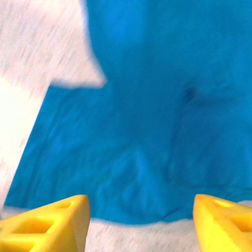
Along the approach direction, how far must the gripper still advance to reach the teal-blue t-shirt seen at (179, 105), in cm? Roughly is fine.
24 centimetres
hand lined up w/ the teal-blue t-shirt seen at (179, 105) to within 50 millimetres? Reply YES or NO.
NO
